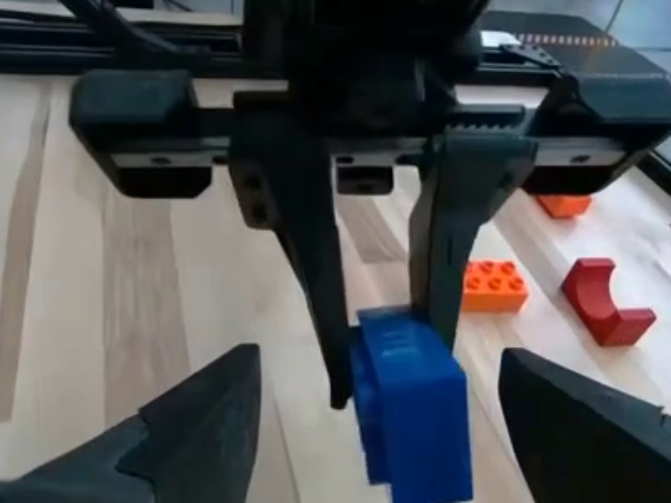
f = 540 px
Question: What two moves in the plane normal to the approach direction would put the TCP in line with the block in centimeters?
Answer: 0.7 centimeters right, 1.6 centimeters down.

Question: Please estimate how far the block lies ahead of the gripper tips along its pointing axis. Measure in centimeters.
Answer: ~0.7 centimeters.

